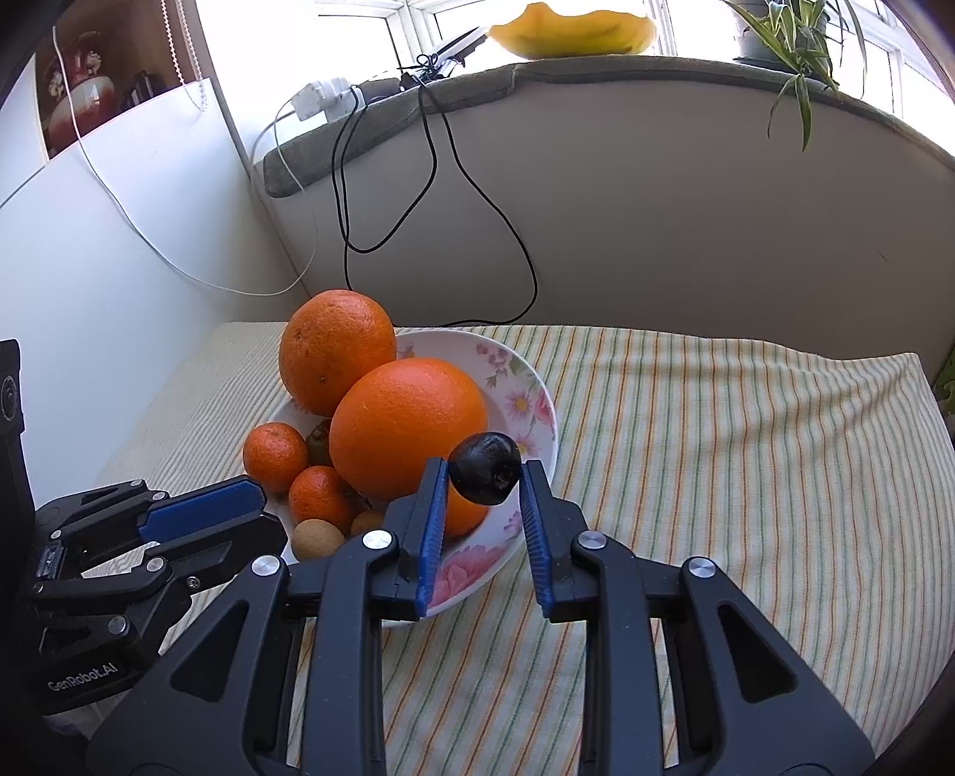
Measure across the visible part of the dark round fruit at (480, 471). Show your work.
Physical span ≈ 2.4 cm
Edges: (464, 497), (505, 434)
Apparent span = sqrt((505 - 464)^2 + (497 - 434)^2) = 75 px
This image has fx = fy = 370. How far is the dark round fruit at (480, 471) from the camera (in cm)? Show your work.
Depth = focal length * physical span / apparent span = 370 * 2.4 / 75 = 11.8 cm
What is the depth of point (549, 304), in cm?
46.0
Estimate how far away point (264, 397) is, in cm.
27.8
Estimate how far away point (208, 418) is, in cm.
28.8
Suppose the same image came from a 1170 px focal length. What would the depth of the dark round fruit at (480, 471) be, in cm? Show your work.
Depth = focal length * physical span / apparent span = 1170 * 2.4 / 75 = 37.4 cm
